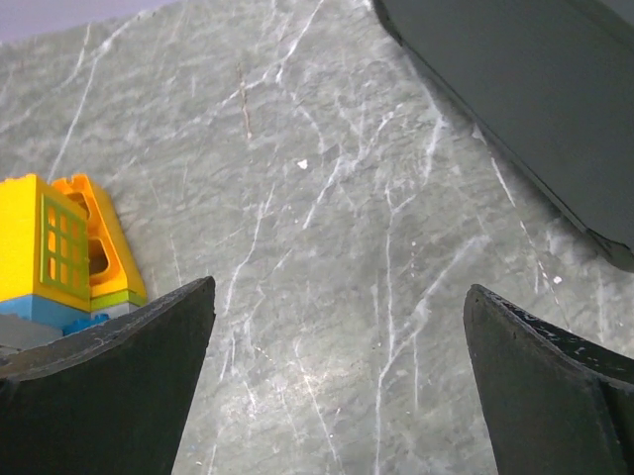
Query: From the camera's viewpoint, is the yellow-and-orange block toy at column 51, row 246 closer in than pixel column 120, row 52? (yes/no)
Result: Yes.
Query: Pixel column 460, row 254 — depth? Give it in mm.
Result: It's 373 millimetres away.
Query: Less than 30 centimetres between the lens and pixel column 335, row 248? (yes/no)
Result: No.
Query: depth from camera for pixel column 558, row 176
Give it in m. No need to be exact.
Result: 0.29 metres or so.
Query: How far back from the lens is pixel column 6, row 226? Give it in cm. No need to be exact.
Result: It's about 33 centimetres away.
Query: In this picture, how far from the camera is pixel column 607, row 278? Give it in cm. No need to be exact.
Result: 35 centimetres or so.
